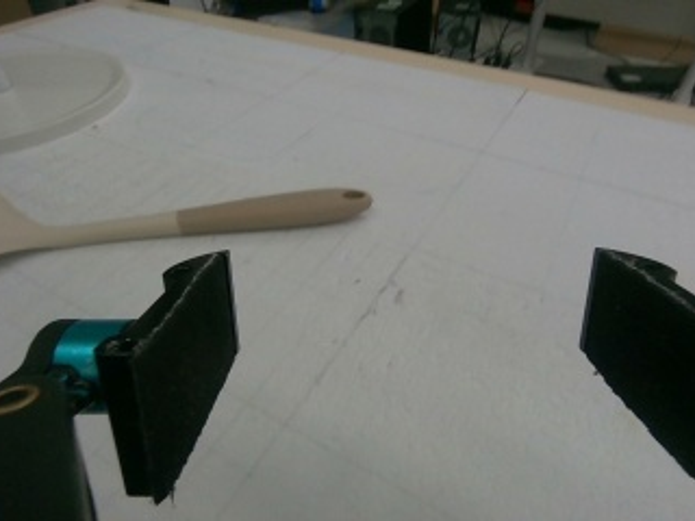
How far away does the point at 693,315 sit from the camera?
0.226 ft

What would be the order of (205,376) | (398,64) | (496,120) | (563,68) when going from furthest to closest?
(563,68)
(398,64)
(496,120)
(205,376)

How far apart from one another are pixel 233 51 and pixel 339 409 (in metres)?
0.449

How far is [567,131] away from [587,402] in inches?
9.97

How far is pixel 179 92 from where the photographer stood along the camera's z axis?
1.449ft

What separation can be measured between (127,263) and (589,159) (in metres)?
0.323

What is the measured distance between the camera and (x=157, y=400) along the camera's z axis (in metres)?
0.068

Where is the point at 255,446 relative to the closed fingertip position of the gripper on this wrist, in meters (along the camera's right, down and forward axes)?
(-0.049, 0.068, 0.079)

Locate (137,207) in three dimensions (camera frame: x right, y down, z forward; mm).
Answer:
(-136, -35, 311)

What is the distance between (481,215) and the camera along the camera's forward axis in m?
0.297

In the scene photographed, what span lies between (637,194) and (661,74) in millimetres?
2093

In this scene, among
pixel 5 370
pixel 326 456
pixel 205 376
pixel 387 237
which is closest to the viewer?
pixel 205 376

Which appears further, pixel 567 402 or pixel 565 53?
pixel 565 53

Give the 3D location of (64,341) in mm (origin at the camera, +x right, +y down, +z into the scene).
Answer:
(-45, 13, 76)

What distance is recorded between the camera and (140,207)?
12.23 inches

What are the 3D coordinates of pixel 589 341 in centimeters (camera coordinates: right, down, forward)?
(5.1, 1.7, 9.8)

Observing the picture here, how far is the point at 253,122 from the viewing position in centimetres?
39.6

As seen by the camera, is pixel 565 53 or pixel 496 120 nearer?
pixel 496 120

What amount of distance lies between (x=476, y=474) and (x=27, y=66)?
1.763ft

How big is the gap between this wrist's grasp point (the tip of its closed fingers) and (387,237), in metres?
0.173

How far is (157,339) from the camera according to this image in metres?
0.069

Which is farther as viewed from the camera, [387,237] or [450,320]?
[387,237]

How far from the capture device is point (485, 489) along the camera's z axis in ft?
0.578

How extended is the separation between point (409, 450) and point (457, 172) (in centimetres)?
20.8

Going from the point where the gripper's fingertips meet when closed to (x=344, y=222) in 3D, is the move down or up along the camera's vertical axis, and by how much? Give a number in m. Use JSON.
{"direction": "up", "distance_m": 0.030}

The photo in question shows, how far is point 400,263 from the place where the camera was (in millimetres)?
267

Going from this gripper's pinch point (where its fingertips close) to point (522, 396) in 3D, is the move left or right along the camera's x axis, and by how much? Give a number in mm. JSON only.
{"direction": "right", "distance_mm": 65}
